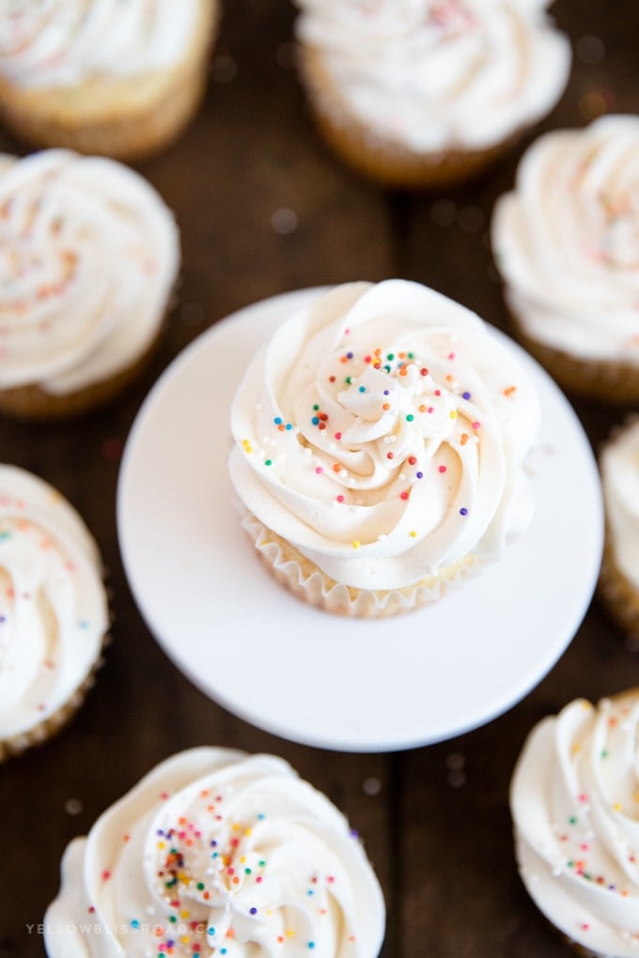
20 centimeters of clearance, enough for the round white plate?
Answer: Yes.
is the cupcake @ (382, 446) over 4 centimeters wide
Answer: Yes.
